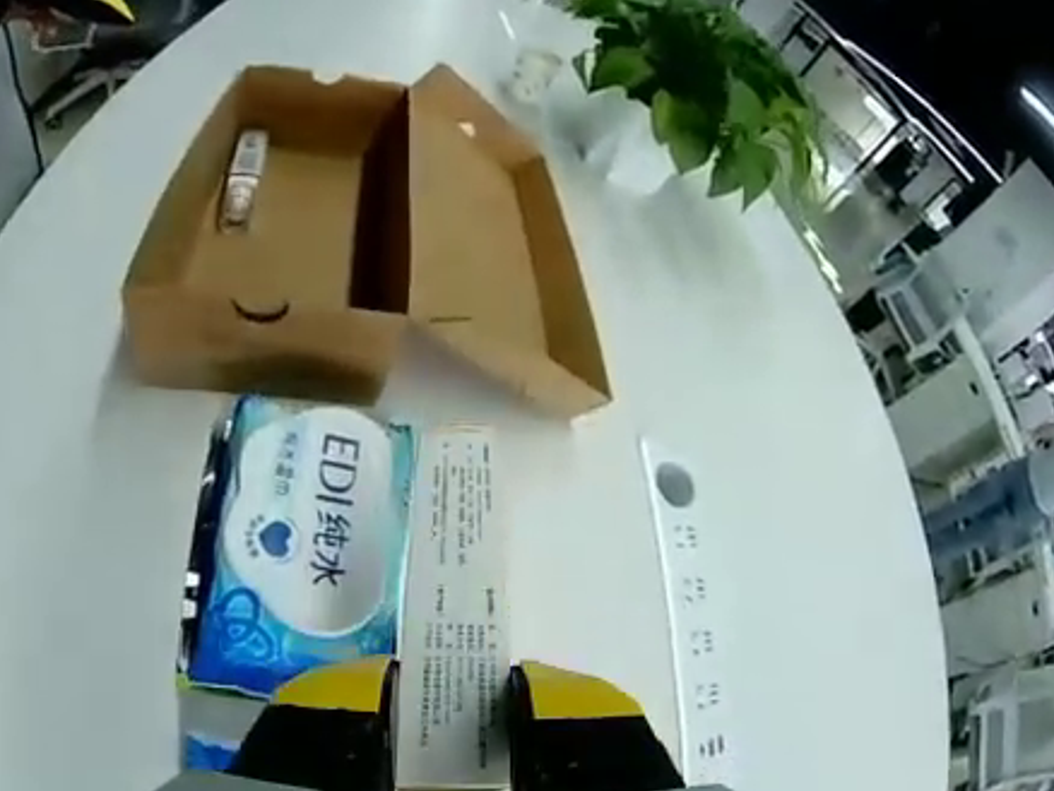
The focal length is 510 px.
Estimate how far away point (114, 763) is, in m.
0.176
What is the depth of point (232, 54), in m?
0.500
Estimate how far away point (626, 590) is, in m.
0.327
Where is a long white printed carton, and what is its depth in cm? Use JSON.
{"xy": [451, 587], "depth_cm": 12.7}
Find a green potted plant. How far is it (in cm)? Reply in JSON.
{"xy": [701, 73], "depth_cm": 41.5}
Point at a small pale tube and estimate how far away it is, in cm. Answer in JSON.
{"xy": [241, 176], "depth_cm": 34.9}
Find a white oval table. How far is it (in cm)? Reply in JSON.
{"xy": [25, 530], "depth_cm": 21.1}
